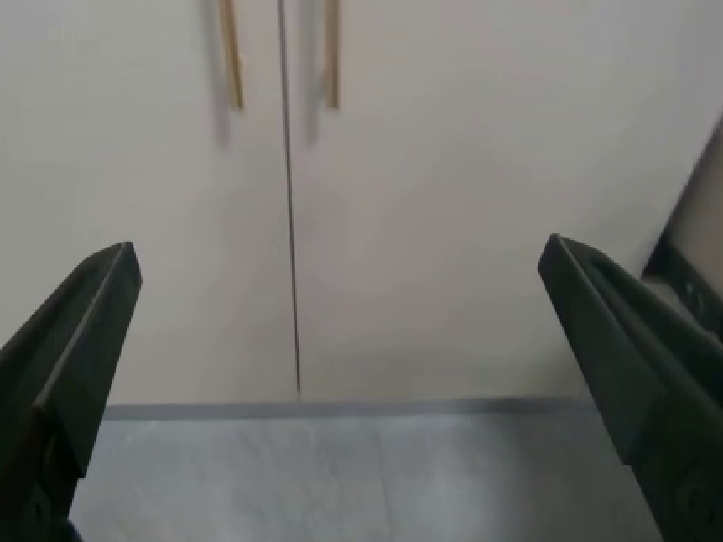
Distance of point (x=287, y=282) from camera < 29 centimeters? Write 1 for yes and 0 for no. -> 0
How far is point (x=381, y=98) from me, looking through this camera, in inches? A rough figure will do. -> 19 inches
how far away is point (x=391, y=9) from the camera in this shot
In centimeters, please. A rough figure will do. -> 44 centimeters
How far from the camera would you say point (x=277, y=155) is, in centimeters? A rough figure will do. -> 51 centimeters
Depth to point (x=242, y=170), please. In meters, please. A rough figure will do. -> 0.52 meters
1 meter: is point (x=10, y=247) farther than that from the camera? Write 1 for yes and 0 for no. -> 0
